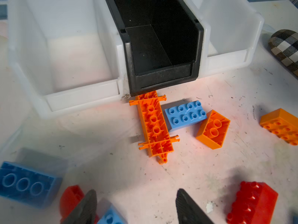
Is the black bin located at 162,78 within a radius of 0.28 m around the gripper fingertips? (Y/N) Y.
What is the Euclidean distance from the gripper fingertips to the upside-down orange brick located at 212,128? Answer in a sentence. The upside-down orange brick located at 212,128 sits 0.157 m from the gripper's fingertips.
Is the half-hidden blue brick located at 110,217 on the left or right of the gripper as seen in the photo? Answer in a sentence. The half-hidden blue brick located at 110,217 is positioned to the gripper's left.
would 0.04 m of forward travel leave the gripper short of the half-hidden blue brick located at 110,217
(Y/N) N.
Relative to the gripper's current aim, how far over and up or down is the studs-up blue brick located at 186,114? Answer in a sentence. The horizontal and vertical correction to target the studs-up blue brick located at 186,114 is 0.079 m right and 0.005 m up.
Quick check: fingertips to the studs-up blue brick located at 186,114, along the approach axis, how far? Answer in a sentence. The approach-axis offset between the TCP and the studs-up blue brick located at 186,114 is 0.117 m.
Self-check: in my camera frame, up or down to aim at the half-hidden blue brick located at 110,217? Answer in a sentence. In the wrist camera frame, the gripper points at the half-hidden blue brick located at 110,217 by going down.
